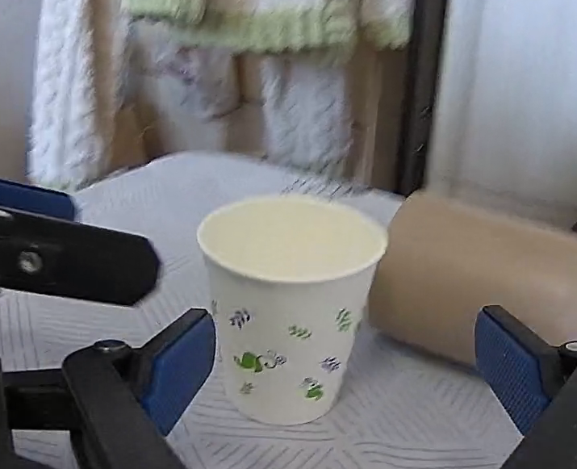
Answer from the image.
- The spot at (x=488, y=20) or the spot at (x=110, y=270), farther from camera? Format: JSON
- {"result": "spot at (x=488, y=20)"}
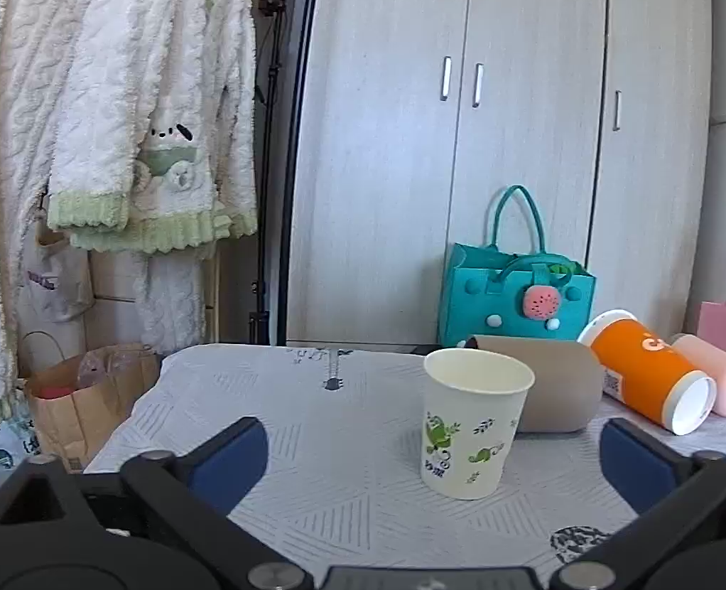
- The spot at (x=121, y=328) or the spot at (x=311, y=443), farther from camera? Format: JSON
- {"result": "spot at (x=121, y=328)"}
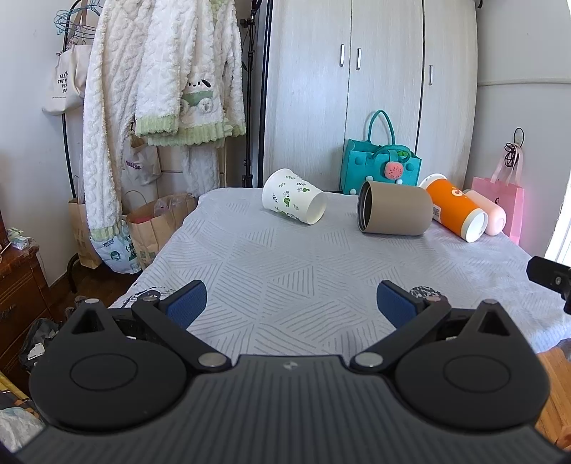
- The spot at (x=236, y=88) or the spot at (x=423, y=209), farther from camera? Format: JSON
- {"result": "spot at (x=236, y=88)"}
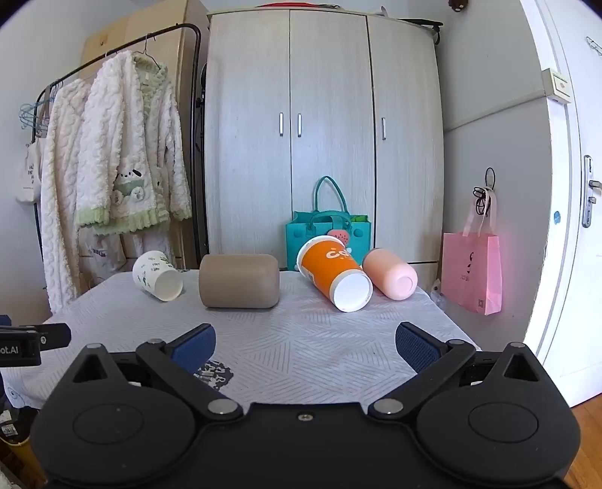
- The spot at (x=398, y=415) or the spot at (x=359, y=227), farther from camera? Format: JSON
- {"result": "spot at (x=359, y=227)"}
